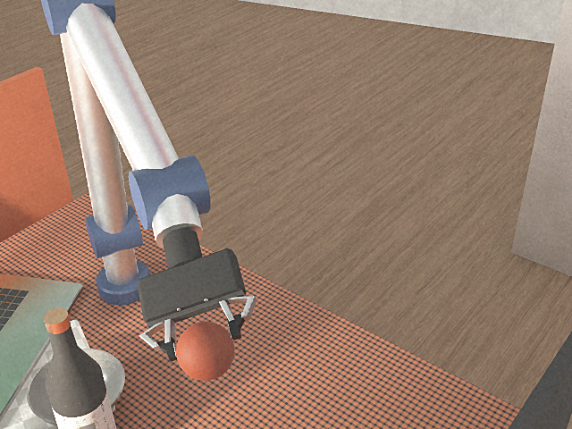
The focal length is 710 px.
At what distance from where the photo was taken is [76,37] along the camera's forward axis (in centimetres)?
93.2

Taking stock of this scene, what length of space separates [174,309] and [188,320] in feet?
1.609

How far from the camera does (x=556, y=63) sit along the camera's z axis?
200.8 cm

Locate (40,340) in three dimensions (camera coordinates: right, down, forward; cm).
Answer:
(-43.7, 22.5, 125.3)

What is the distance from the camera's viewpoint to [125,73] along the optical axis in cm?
92.2

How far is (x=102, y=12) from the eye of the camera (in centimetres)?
94.4

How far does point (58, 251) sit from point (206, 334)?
0.800m

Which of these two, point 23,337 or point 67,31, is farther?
point 23,337

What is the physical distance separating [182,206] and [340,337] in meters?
0.500

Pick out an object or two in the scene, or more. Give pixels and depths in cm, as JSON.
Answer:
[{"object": "ball", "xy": [205, 350], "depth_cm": 77.7}, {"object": "bottle", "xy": [74, 380], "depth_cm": 92.2}]

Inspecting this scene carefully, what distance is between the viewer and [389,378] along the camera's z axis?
118.6 cm

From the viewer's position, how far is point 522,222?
2331 mm

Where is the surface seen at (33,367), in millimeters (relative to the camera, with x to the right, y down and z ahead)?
(-435, 264, 1212)

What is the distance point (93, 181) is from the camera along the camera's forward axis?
1.173 metres

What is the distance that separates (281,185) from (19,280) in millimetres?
1509

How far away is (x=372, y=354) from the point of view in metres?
1.230
